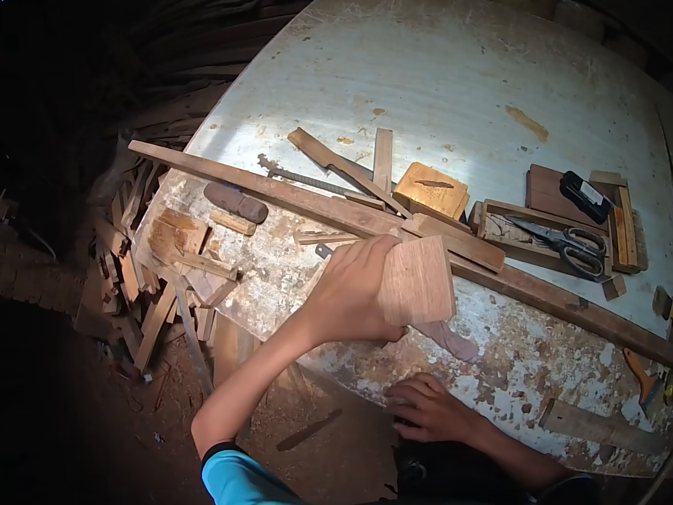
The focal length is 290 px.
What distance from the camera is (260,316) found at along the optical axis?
1.637 ft

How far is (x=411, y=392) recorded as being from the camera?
36.0 centimetres

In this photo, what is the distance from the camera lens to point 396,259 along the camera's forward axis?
1.038 feet

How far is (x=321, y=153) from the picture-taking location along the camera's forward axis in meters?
0.563

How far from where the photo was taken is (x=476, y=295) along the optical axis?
0.421 metres

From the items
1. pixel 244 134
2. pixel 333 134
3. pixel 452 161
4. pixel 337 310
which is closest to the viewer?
pixel 337 310

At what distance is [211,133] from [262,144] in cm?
19.9

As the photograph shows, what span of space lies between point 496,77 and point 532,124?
0.535 ft

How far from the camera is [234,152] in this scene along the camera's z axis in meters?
0.639

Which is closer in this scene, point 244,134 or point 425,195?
point 425,195

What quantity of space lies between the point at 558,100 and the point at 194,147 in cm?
97.4

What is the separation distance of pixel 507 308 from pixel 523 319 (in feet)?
0.116

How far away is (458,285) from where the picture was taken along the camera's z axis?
434 millimetres

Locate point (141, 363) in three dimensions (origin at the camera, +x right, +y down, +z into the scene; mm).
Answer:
(-1149, 653, 1341)

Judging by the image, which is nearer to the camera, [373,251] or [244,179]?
[373,251]

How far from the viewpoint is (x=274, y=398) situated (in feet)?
4.078

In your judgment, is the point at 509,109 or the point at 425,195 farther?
the point at 509,109

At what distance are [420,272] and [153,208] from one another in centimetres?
67.2

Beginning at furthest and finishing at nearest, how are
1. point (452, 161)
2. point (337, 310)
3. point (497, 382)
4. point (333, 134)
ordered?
1. point (333, 134)
2. point (452, 161)
3. point (497, 382)
4. point (337, 310)

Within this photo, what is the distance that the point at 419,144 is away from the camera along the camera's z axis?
0.525 meters

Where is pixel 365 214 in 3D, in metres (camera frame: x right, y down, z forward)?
(0.045, -0.059, 0.457)

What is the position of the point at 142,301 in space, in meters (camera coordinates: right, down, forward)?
(-1.288, 0.321, 1.601)

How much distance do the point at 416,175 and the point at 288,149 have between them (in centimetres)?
28.6
